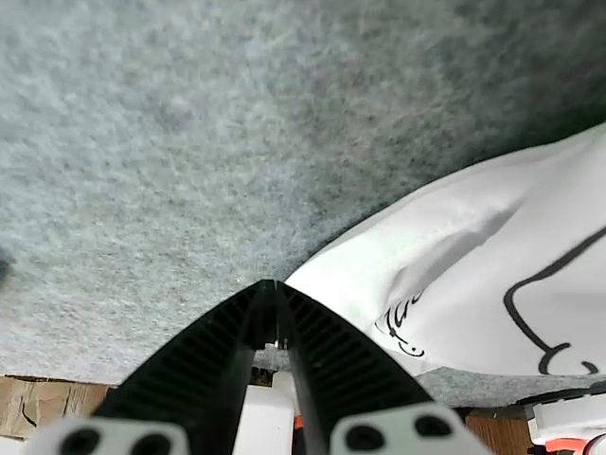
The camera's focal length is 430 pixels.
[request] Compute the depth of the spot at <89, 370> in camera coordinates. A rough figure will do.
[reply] ~29 cm
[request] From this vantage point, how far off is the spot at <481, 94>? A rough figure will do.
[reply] ~9 cm
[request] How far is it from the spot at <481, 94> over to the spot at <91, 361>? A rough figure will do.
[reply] ~27 cm
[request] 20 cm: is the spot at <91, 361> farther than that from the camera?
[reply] yep
